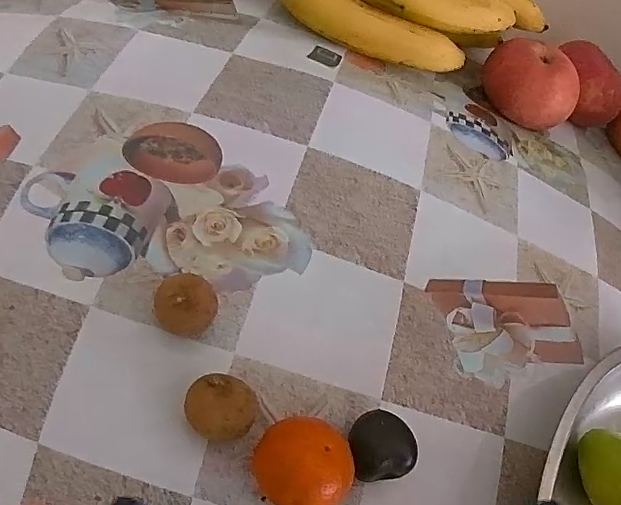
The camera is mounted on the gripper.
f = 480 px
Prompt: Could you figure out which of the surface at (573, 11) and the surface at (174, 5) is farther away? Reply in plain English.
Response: Comparing the surface at (573, 11) with the surface at (174, 5), the object at greater depth is the surface at (573, 11).

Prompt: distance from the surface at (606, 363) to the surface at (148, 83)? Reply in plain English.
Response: As the crow flies, the surface at (606, 363) to the surface at (148, 83) is 29.3 cm.

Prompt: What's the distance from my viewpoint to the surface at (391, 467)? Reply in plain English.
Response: The z-distance from the camera to the surface at (391, 467) is 16.6 cm.

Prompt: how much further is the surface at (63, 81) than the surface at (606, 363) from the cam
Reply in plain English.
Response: Along the viewing axis, the surface at (63, 81) lies beyond the surface at (606, 363) by 4.9 cm.

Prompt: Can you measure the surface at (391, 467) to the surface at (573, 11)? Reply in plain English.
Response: Going straight from the surface at (391, 467) to the surface at (573, 11) covers 43.4 cm.

